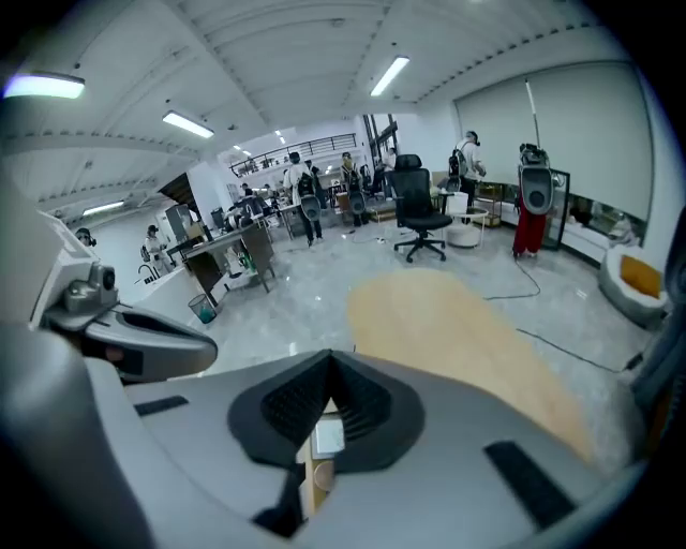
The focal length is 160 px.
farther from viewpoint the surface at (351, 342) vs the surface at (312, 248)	surface at (312, 248)
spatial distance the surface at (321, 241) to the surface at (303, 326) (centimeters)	200
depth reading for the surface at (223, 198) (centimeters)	312
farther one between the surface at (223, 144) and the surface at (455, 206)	surface at (223, 144)
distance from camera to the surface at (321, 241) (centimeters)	294
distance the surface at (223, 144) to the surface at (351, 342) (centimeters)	431
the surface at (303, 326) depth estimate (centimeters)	120
